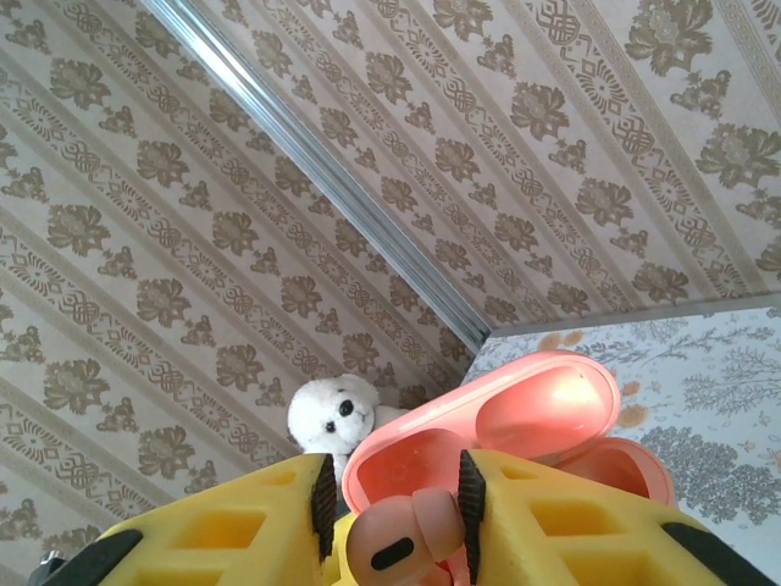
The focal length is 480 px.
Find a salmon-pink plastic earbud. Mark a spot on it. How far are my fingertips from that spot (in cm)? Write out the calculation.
Where the fingertips would meet: at (400, 474), depth: about 9.3 cm
Salmon-pink plastic earbud: at (399, 537), depth: about 8.2 cm
Forward = object depth - fingertip depth = 8.2 - 9.3 = -1.1 cm
Right of the fingertips: about 0.0 cm
Down from the fingertips: about 0.7 cm
Distance = sqrt(forward^2 + right^2 + down^2) = sqrt((-1.1)^2 + 0.0^2 + 0.7^2) = 1.3 cm
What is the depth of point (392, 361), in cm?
81.0
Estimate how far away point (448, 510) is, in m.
0.084
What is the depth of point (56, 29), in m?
0.616
